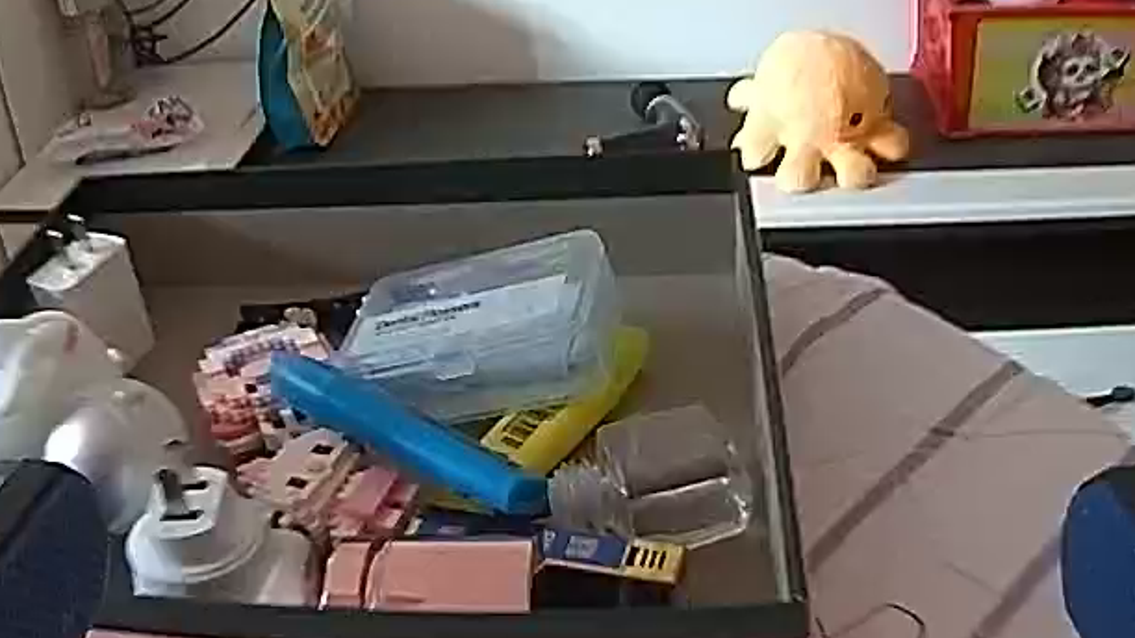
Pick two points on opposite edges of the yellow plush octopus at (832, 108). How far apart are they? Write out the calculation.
True size ≈ 16.5 cm
Endpoints: (739, 120), (892, 102)
Size in the image = √((892 - 739)² + (120 - 102)²) = 154 px
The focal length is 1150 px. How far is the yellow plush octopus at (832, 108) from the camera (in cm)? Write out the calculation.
Distance from the camera = focal length × true size / size in the image = 1150 × 16.5 / 154 = 123.2 cm
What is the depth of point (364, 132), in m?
1.376
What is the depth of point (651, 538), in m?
0.311
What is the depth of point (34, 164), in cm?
127.1
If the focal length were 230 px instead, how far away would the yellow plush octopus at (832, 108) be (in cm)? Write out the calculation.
Distance from the camera = focal length × true size / size in the image = 230 × 16.5 / 154 = 24.6 cm
